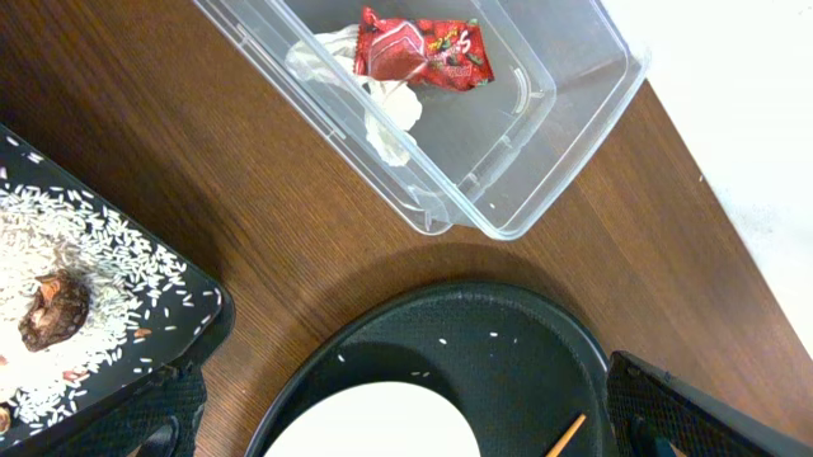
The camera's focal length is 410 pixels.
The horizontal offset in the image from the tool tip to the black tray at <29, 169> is 9 in to the left.
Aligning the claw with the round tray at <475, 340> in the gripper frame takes 2 in to the right and 7 in down.
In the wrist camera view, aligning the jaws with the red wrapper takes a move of 0 in to the right and 2 in up.
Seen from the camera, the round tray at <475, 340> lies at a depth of 14 in.
